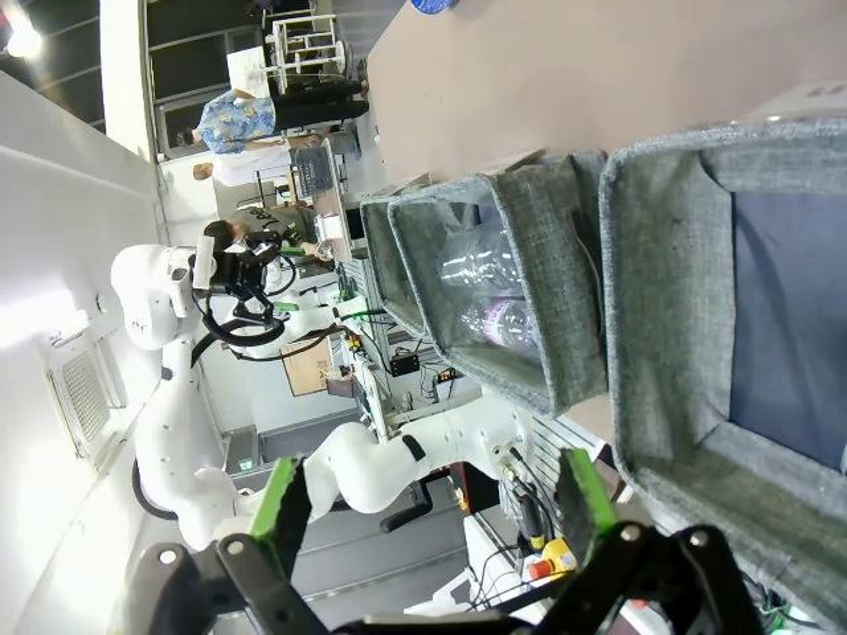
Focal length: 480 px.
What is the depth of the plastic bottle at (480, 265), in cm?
57.6
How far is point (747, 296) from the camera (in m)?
0.258
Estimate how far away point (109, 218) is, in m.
3.615
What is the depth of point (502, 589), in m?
1.004
